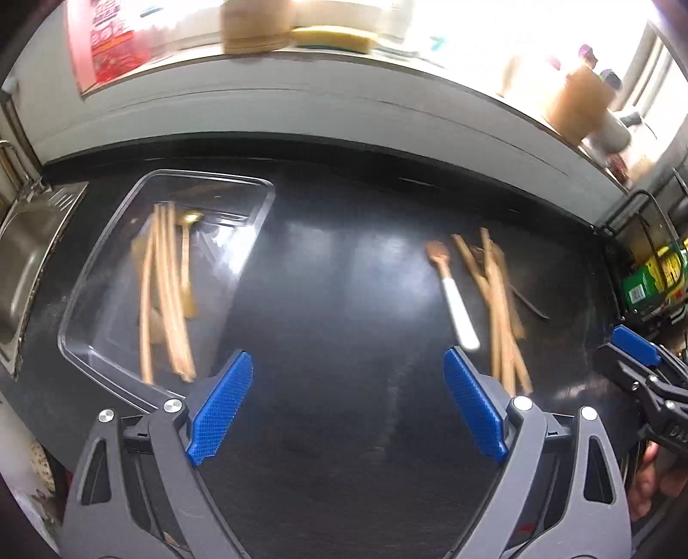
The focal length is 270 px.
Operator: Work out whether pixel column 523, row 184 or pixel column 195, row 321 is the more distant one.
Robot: pixel column 523, row 184
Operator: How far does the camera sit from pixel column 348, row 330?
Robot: roughly 26 centimetres
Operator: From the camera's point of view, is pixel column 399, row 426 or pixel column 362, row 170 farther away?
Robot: pixel column 362, row 170
